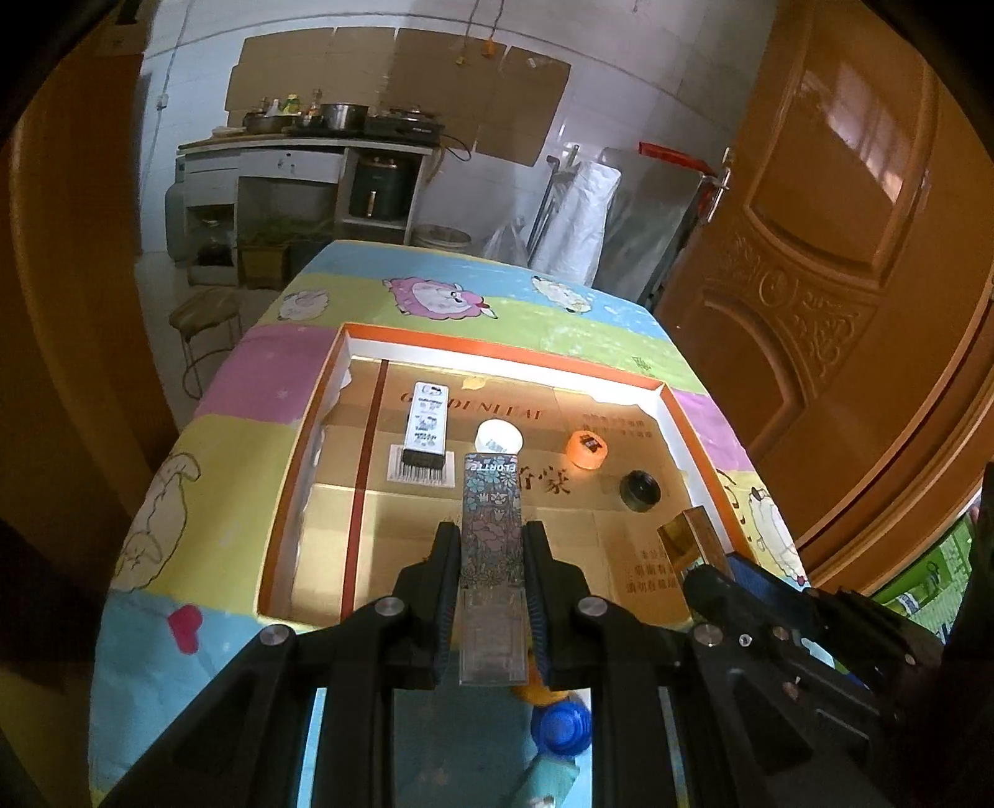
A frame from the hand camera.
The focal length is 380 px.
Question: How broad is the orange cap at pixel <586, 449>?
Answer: 3.0cm

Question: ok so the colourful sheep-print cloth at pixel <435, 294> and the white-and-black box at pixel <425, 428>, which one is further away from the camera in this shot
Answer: the colourful sheep-print cloth

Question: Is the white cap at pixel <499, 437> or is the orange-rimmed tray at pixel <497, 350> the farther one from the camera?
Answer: the orange-rimmed tray

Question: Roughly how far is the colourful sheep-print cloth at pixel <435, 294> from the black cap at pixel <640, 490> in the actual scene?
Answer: 31.0cm

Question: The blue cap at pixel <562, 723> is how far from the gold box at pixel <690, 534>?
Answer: 11.1cm

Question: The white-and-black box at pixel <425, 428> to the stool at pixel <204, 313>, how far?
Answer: 109.4cm

